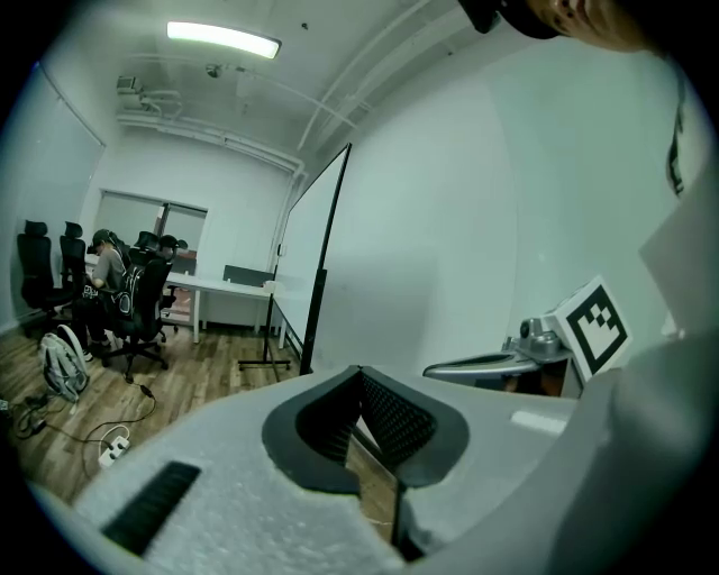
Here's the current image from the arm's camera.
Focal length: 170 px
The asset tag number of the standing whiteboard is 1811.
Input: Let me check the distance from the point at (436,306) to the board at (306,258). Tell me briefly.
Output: approx 2.3 feet
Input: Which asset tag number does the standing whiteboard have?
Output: The standing whiteboard's asset tag number is 1811.
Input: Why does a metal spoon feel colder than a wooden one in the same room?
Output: Metal conducts heat away from your hand faster than wood does, so it feels colder.
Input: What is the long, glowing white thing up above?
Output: It's a ceiling light.
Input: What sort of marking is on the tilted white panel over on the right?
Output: A black-and-white square marker pattern
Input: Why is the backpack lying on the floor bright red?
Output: The backpack on the floor isn't red; it's a pale grey or whitish colour.
